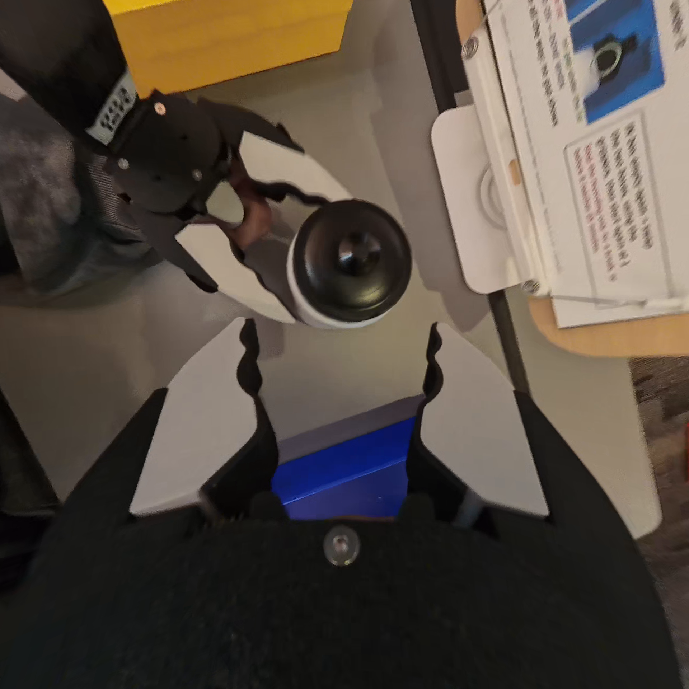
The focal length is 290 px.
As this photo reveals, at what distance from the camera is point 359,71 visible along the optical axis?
335 mm

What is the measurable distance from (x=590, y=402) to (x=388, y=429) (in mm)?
305

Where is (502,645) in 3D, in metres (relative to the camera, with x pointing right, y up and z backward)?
(0.022, -0.041, -0.039)

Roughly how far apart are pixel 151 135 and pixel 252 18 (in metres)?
0.18

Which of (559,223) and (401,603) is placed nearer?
(401,603)

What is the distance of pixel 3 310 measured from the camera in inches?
12.23

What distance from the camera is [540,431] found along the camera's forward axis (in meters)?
0.07

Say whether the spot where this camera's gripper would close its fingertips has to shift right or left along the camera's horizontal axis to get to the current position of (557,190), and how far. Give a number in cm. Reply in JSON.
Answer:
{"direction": "right", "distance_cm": 16.5}

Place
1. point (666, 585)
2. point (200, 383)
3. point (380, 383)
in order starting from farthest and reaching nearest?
1. point (666, 585)
2. point (380, 383)
3. point (200, 383)

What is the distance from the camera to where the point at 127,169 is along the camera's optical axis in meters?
0.18

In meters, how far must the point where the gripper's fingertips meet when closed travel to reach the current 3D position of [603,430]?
0.49

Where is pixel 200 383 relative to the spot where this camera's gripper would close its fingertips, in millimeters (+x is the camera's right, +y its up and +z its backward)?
(-43, -22, 55)

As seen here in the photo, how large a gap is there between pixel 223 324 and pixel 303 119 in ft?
0.83

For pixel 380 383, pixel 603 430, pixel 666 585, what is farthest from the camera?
pixel 666 585

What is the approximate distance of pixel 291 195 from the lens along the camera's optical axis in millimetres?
207

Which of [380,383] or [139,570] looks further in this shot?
[380,383]

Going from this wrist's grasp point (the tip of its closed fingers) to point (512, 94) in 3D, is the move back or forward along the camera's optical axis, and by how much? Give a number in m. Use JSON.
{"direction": "forward", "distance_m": 0.079}

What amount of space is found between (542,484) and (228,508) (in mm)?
70

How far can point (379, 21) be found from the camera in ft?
1.09

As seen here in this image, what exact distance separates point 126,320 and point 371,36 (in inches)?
16.95

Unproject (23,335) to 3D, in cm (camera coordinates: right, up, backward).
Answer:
(-35.1, 1.0, -31.5)

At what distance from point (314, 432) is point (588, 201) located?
0.35 meters

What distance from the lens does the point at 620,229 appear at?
208 millimetres

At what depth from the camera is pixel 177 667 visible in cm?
3.7

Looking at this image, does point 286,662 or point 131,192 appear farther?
point 131,192

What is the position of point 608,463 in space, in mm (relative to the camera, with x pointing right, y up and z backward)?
(395, -177, -433)

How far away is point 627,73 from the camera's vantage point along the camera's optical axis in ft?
0.59
